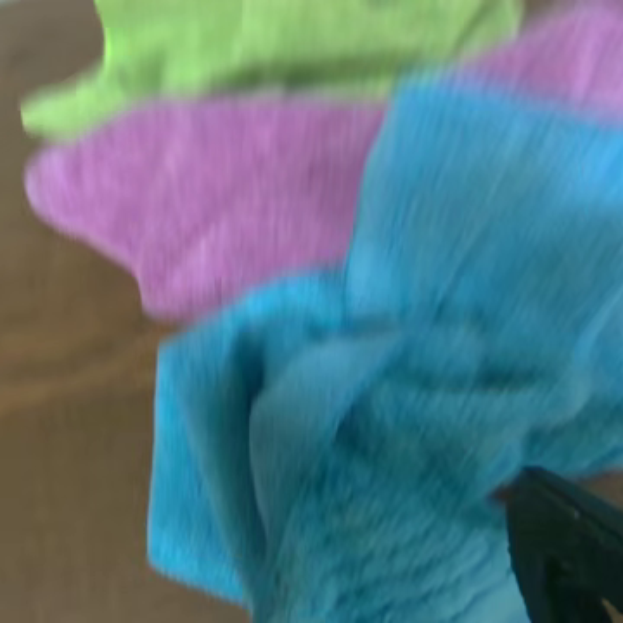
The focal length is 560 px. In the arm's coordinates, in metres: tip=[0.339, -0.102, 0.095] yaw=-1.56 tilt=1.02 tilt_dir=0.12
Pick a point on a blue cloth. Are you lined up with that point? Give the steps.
Blue cloth: pixel (440, 364)
Spot straight below the gripper: (290, 586)
Error right in the picture ≈ 0.052 m
Error up in the picture ≈ 0.059 m
Picture right, in the arm's axes = (cos(yaw), sin(yaw)) = (cos(-1.56), sin(-1.56)) = (0.011, -1.000)
Picture up, in the arm's axes = (-sin(yaw), cos(yaw)) = (1.000, 0.011)
Move = error right × picture right + error up × picture up = 0.052 × (0.011, -1.000) + 0.059 × (1.000, 0.011) = (0.060, -0.051) m
New position = tip + move = (0.339, -0.102) + (0.060, -0.051) = (0.399, -0.153) m
Distance to move = √(0.060² + (-0.051)²) = 0.079 m
Lined up (within 0.02 m)? 0.079 ≥ 0.02, so no
